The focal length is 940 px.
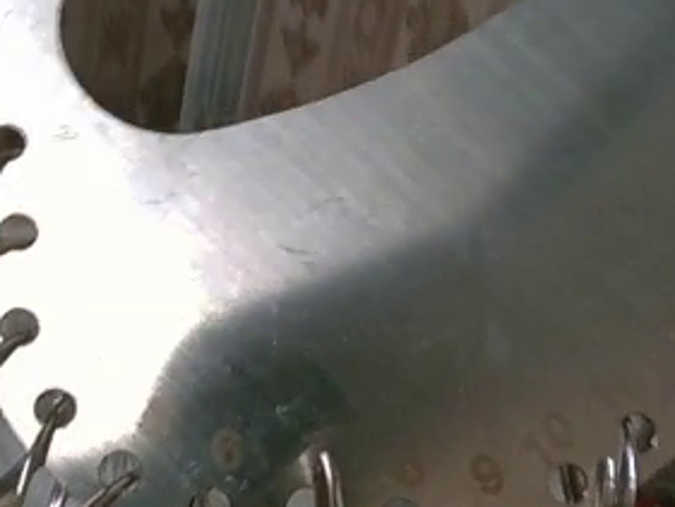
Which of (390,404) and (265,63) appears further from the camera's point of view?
(265,63)

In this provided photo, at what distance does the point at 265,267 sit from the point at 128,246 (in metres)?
0.016

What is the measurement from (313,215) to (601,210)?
3.3 cm

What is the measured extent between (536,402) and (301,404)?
1.05 inches

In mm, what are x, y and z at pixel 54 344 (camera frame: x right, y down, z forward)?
(-32, 10, 105)

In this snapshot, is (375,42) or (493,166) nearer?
(493,166)

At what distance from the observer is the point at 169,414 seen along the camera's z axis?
0.346 feet

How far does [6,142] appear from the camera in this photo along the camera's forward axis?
0.107 m

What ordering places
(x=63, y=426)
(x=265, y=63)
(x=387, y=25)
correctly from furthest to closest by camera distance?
(x=265, y=63)
(x=387, y=25)
(x=63, y=426)

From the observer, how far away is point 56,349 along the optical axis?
0.105 m

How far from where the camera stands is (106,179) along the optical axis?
10.6 centimetres

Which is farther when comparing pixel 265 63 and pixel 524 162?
pixel 265 63

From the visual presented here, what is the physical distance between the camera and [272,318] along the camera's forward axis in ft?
0.350

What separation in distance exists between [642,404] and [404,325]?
0.094ft

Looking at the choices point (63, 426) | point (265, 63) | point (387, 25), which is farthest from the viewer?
point (265, 63)

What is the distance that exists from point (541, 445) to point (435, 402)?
0.013m

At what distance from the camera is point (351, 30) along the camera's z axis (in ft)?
2.593

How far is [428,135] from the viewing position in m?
0.109

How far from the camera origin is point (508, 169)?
109 millimetres

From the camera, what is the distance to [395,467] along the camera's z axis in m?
0.106

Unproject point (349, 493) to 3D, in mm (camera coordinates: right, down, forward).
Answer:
(1, 27, 106)

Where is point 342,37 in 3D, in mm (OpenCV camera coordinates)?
(4, -183, 799)
